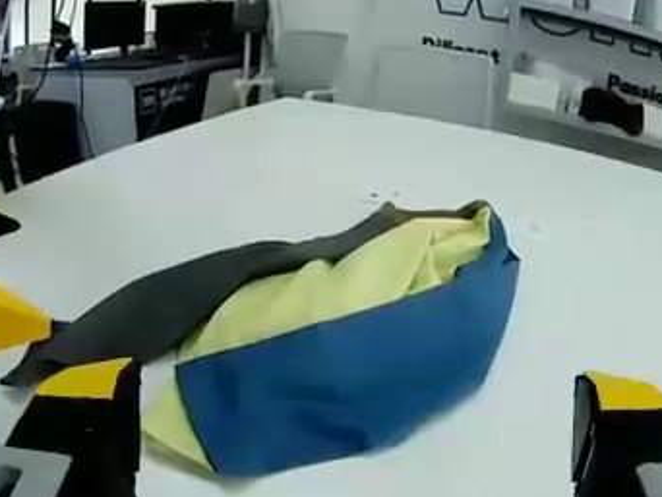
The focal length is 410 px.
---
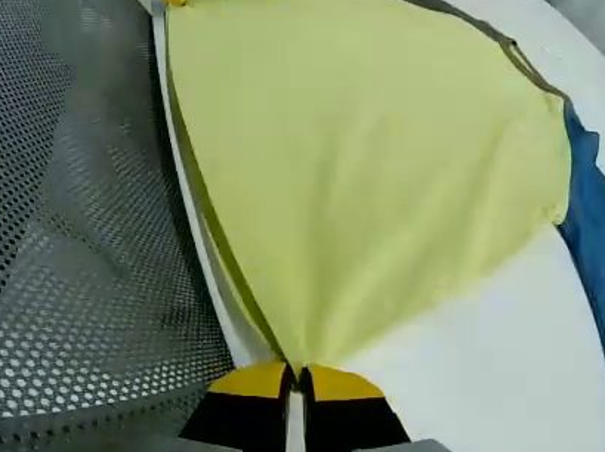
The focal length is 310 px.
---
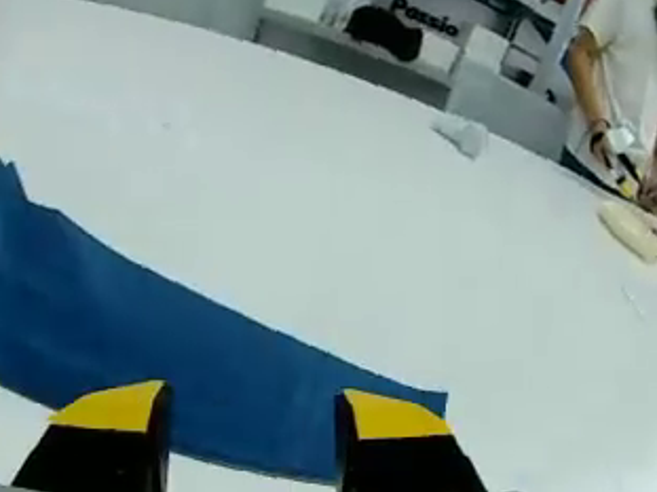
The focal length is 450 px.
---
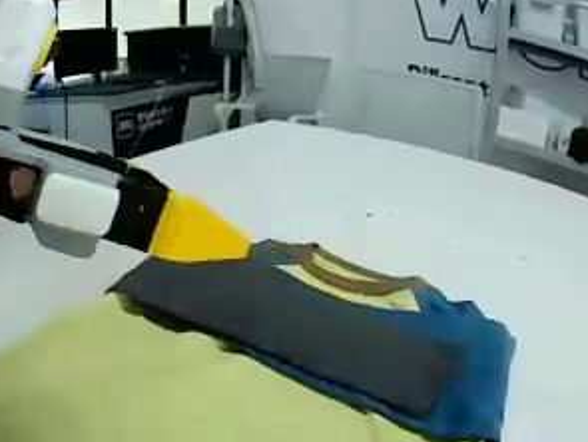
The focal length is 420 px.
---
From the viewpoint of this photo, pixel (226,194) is 61.8 centimeters away.
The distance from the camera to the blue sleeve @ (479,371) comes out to 28.2 centimeters.
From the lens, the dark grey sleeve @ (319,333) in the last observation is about 31.9 centimeters away.
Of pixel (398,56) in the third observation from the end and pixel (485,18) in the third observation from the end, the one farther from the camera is pixel (485,18) in the third observation from the end.
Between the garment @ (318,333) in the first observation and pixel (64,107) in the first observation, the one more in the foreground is the garment @ (318,333) in the first observation.
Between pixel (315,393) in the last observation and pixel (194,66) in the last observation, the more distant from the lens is pixel (194,66) in the last observation.
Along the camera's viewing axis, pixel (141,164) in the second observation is 17.1 centimeters out.
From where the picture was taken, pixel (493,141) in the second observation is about 20.8 centimeters away.
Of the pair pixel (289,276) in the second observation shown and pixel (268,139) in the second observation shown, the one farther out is pixel (268,139) in the second observation shown.
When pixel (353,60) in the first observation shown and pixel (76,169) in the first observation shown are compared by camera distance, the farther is pixel (353,60) in the first observation shown.
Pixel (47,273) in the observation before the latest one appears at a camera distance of 24.5 centimeters.
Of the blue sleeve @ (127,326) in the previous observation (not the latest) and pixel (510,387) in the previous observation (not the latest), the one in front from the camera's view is the blue sleeve @ (127,326) in the previous observation (not the latest).
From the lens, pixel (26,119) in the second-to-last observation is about 37.1 centimeters away.
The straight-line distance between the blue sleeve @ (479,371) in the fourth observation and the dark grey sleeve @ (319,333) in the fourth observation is 12.9 centimeters.
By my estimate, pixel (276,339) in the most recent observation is 30.6 centimeters from the camera.
